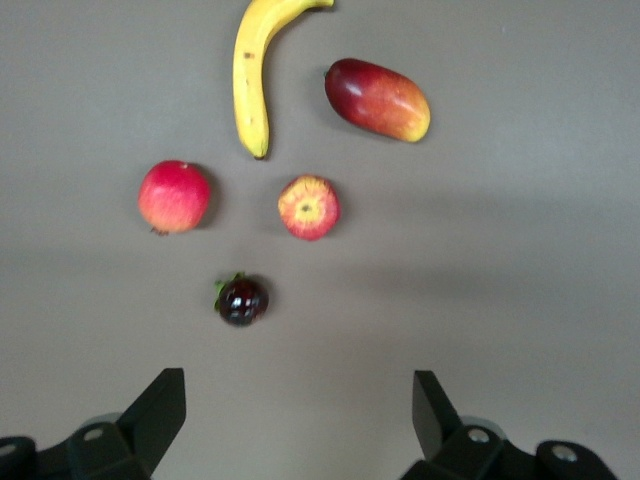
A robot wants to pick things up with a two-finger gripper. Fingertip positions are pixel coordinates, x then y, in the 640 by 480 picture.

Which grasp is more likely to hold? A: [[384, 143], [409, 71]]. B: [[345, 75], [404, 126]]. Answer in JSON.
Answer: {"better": "A", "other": "too_narrow"}

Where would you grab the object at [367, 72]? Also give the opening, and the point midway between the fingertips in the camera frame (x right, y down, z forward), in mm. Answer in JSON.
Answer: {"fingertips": [[363, 138], [388, 61]], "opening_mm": 84, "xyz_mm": [57, -156, 421]}

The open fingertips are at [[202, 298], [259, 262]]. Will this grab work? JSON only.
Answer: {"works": false, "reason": "slips"}

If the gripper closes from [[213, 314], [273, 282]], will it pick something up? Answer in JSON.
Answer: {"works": true}

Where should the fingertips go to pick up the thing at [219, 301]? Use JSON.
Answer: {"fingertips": [[213, 281], [270, 316]]}

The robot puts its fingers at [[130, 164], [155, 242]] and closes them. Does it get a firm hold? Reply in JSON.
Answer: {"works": false, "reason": "slips"}

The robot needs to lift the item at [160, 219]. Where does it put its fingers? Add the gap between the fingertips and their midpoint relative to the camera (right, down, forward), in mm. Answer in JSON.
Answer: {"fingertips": [[164, 155], [188, 234]], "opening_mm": 90, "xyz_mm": [-164, -54, 432]}

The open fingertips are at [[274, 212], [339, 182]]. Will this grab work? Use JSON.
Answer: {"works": true}

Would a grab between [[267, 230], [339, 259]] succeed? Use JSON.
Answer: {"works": false, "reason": "slips"}

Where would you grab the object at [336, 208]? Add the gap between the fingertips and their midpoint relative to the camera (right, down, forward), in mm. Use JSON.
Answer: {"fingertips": [[273, 188], [345, 222]], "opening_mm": 88, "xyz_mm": [-15, -43, 436]}

